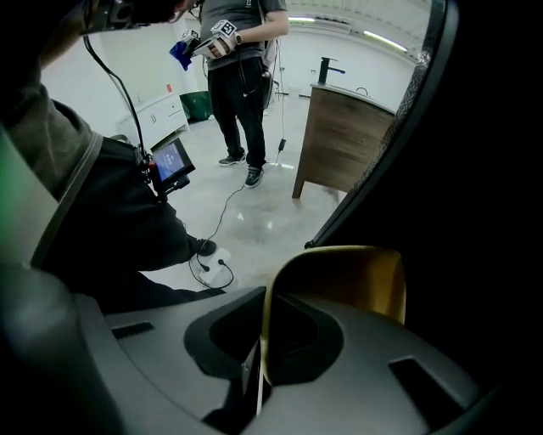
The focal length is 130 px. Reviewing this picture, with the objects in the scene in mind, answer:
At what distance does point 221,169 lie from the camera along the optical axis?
125.4 cm

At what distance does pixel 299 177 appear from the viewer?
2.852ft

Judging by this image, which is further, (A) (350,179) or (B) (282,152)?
(B) (282,152)

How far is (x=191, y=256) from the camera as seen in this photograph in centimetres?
81.3

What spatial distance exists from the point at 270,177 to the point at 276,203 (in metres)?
0.302

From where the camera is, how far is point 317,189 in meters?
1.102

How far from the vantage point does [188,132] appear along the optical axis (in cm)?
180.7

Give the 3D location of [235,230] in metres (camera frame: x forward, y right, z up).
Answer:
(0.933, -0.258, -0.061)

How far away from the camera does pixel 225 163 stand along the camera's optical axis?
126.8 cm

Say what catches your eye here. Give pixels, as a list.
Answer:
- yellow container (339, 281)

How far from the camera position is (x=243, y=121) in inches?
33.43

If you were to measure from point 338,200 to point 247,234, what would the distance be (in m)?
0.817

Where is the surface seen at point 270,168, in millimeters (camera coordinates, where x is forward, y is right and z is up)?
(1236, 0, 542)

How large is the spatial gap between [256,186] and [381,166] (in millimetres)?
1102

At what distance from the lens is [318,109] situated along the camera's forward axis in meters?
0.464

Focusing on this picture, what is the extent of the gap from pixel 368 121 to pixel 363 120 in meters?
0.025

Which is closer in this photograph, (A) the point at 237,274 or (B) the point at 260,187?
(A) the point at 237,274

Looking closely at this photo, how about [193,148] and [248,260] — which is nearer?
[248,260]
